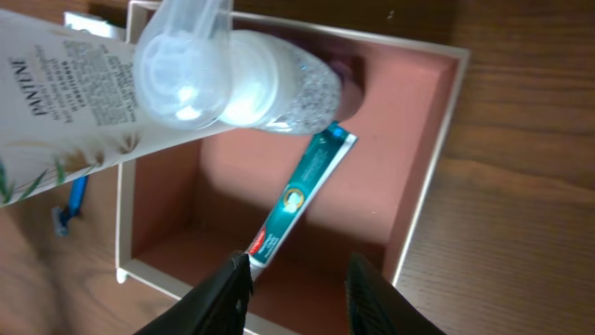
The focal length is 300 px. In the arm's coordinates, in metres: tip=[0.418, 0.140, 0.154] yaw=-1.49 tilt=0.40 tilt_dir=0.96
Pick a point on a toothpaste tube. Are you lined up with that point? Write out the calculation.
Toothpaste tube: pixel (331, 143)
Where the gripper would land: (357, 175)
Gap right in the image ≈ -0.020 m
Gap up in the image ≈ 0.026 m
Image right, in the arm's axes = (cos(yaw), sin(yaw)) = (cos(-1.49), sin(-1.49)) = (0.081, -0.997)
Image up, in the arm's axes = (-sin(yaw), cos(yaw)) = (0.997, 0.081)
Move = gap right · image right + gap up · image up = -0.020 · (0.081, -0.997) + 0.026 · (0.997, 0.081) = (0.024, 0.022) m
New position = tip + move = (0.418, 0.140) + (0.024, 0.022) = (0.442, 0.162) m
Length of the move = √(0.024² + 0.022²) = 0.033 m
Lined up (within 0.02 m)? 0.033 ≥ 0.02, so no
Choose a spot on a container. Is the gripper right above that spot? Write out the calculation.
Container: pixel (199, 190)
Where the gripper would land: (357, 175)
Gap right in the image ≈ -0.154 m
Gap up in the image ≈ -0.026 m
Image right, in the arm's axes = (cos(yaw), sin(yaw)) = (cos(-1.49), sin(-1.49)) = (0.081, -0.997)
Image up, in the arm's axes = (-sin(yaw), cos(yaw)) = (0.997, 0.081)
Move = gap right · image right + gap up · image up = -0.154 · (0.081, -0.997) + (-0.026) · (0.997, 0.081) = (-0.038, 0.151) m
New position = tip + move = (0.418, 0.140) + (-0.038, 0.151) = (0.380, 0.291) m
Length of the move = √((-0.038)² + 0.151²) = 0.156 m
Lined up (within 0.02 m)? 0.156 ≥ 0.02, so no
